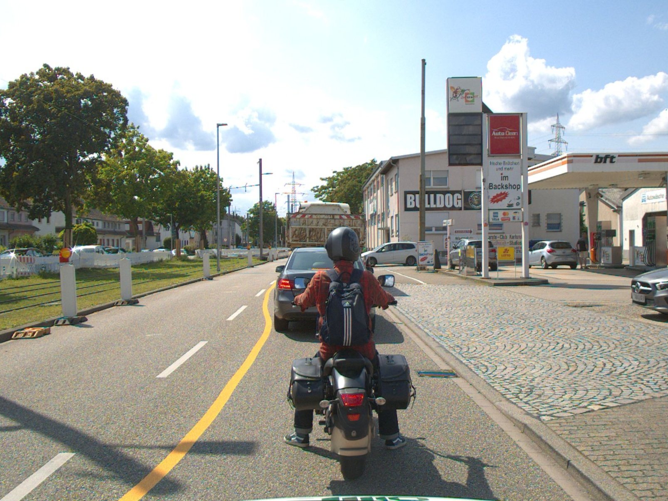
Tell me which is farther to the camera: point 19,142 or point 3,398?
point 19,142

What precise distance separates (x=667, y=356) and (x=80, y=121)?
38.3m

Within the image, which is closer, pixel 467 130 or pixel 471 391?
pixel 471 391

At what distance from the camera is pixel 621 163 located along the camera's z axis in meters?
28.5

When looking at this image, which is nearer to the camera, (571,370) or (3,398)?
(3,398)

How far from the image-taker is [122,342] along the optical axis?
1111 centimetres

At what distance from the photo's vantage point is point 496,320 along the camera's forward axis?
13.1 metres

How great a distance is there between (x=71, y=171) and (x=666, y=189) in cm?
3357

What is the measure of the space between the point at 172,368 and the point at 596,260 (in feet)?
109

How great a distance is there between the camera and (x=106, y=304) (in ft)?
58.9

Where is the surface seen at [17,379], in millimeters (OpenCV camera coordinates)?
(-3881, 1512, 8311)

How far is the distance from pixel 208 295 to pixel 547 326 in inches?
463

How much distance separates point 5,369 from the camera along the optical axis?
897cm

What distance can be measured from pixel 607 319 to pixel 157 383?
345 inches

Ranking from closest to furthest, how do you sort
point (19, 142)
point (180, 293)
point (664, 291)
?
point (664, 291) → point (180, 293) → point (19, 142)

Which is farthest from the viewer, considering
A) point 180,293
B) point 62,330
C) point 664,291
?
point 180,293

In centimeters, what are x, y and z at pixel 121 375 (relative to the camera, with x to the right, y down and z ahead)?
(-258, 145, 823)

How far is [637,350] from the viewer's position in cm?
906

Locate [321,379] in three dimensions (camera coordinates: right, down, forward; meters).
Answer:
(-0.08, 0.79, 4.33)

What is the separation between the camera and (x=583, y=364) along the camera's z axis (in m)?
8.31

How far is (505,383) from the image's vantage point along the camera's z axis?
24.6 ft

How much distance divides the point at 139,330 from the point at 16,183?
93.7ft

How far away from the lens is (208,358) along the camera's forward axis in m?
9.24
